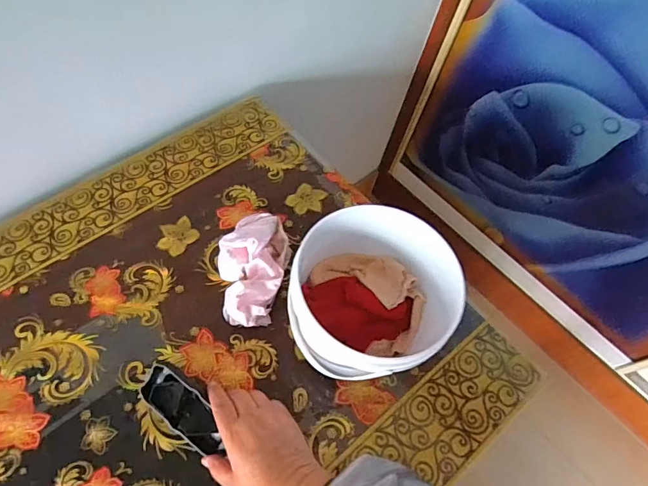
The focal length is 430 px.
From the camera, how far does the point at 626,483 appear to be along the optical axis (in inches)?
48.61

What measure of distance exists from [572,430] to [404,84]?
3.584 feet

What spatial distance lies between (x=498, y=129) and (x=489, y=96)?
0.087m

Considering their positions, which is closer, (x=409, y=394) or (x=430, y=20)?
(x=409, y=394)

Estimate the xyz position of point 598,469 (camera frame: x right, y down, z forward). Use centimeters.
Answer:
(75.2, 62.6, 125.8)

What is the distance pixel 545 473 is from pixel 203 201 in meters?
1.279

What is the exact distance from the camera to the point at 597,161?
3.176ft

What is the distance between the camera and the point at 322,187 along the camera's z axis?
0.650 meters

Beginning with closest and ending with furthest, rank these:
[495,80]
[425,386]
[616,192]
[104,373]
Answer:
1. [104,373]
2. [425,386]
3. [616,192]
4. [495,80]

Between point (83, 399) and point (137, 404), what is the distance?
0.200 ft

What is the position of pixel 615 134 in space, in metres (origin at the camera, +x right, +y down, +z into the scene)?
(0.570, -0.213, 0.900)

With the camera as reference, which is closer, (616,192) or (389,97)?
(616,192)

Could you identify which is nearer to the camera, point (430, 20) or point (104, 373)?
point (104, 373)

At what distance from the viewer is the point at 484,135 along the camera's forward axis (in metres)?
1.138

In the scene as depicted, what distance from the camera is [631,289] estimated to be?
1.095m

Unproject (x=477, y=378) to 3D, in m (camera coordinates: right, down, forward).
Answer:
(0.184, 0.165, 0.540)

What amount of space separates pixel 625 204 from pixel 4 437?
1.167 metres

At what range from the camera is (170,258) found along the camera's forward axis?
561 mm

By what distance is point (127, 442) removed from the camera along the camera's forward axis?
1.472 feet

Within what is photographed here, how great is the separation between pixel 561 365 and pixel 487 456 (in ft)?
1.189

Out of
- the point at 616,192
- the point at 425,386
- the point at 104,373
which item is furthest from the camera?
the point at 616,192

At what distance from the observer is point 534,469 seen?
130.2cm

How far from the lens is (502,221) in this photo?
4.113 feet
